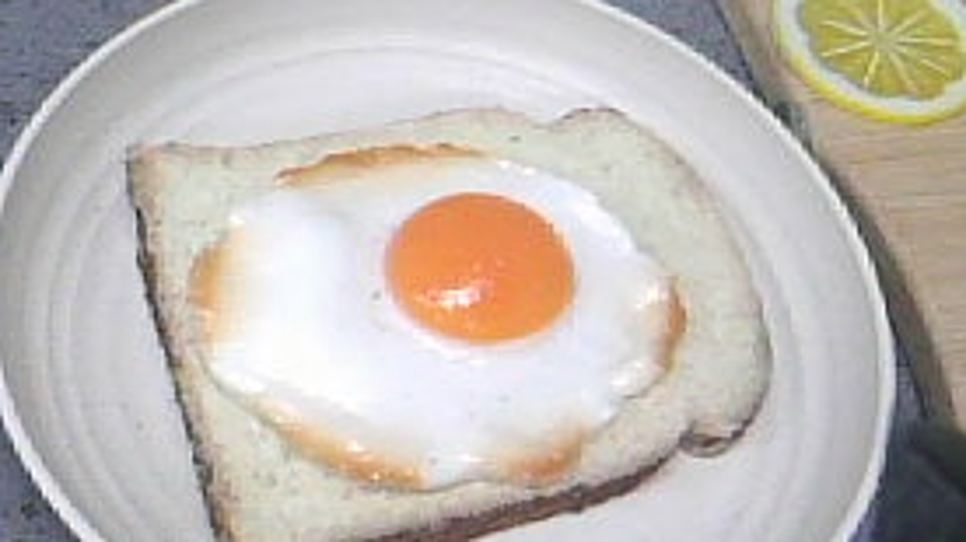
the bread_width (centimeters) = 13
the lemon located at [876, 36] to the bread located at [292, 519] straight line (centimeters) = 22
